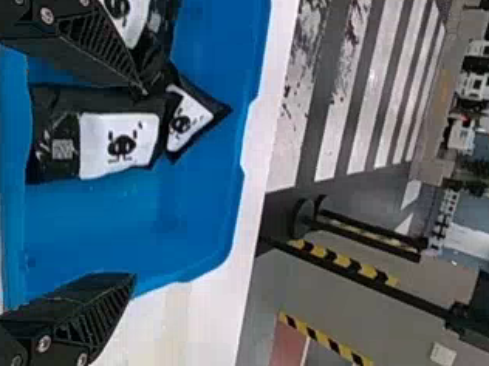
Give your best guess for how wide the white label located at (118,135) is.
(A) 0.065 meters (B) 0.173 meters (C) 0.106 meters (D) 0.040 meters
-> A
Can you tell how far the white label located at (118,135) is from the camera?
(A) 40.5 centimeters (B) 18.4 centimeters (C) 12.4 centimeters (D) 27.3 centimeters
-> D
